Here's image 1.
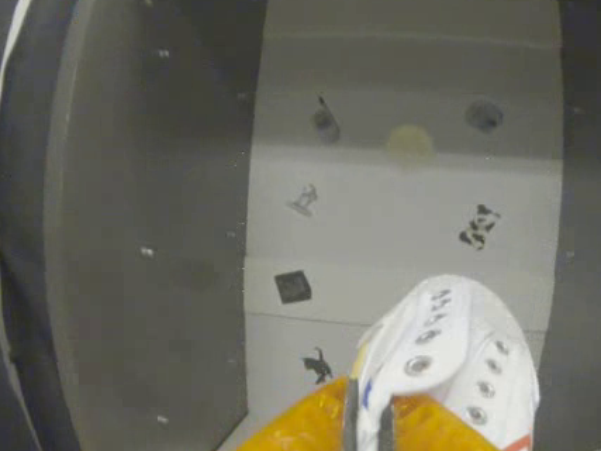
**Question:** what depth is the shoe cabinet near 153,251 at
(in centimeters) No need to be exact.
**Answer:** 34

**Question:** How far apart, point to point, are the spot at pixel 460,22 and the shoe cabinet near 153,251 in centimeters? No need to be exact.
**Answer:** 42

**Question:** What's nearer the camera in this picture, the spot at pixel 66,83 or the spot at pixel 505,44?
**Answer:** spot at pixel 66,83

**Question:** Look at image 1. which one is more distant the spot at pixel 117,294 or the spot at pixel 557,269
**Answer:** spot at pixel 557,269

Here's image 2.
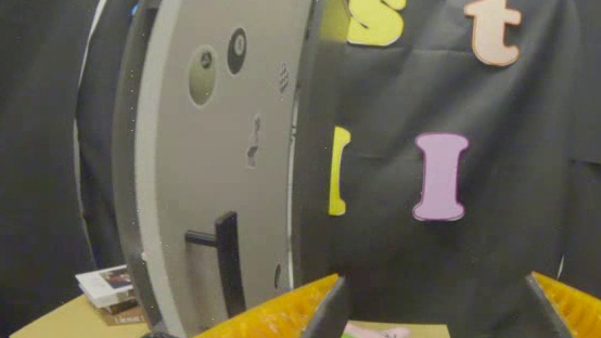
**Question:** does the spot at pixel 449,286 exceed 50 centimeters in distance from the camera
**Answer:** Yes.

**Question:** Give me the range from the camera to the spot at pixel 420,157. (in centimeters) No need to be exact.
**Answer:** 103

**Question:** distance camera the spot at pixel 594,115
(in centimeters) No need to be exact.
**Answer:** 70

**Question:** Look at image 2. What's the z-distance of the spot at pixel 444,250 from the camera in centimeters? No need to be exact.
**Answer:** 103

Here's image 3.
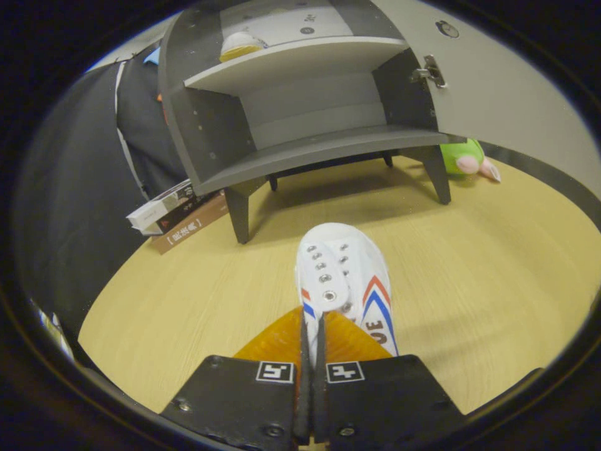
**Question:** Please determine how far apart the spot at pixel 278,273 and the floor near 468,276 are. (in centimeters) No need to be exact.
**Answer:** 24

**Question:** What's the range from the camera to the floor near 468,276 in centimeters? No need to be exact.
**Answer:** 16

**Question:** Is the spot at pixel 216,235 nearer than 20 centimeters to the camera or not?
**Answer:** No.

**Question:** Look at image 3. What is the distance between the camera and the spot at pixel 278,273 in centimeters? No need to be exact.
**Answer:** 27

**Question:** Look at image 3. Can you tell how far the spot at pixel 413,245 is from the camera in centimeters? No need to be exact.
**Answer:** 23

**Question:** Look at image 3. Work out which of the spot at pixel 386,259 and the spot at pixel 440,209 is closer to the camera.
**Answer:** spot at pixel 386,259

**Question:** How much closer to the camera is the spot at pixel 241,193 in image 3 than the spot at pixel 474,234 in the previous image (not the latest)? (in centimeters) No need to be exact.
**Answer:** 66

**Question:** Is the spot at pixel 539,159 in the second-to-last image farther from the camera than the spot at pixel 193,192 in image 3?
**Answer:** Yes.

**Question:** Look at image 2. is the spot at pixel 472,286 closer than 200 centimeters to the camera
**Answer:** Yes.

